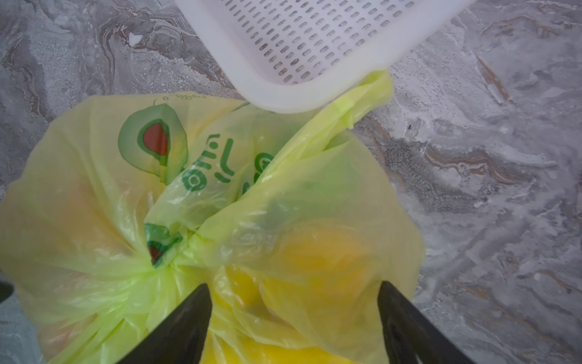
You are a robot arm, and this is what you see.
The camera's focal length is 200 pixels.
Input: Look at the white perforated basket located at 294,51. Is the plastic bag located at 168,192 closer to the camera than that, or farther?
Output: closer
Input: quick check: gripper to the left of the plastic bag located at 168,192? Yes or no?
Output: no
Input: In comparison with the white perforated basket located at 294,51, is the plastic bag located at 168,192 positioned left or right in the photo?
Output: left
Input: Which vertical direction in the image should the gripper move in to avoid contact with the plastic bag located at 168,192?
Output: down
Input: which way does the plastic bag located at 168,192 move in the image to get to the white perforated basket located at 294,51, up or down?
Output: up
